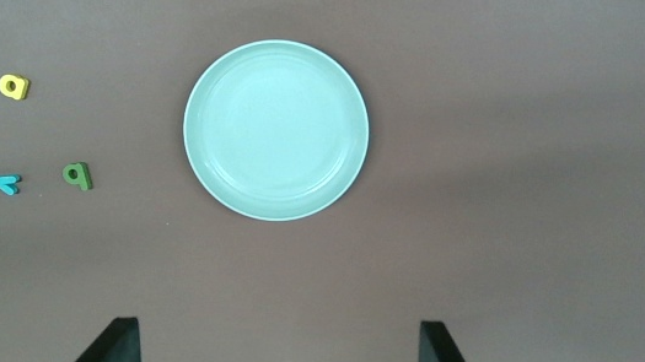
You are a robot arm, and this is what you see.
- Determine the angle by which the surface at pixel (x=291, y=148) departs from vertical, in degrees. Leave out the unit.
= 89
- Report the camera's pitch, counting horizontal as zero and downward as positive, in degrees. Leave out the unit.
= 73
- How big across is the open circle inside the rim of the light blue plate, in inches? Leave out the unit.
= 7.4
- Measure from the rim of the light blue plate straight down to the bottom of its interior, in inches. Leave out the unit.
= 0.8
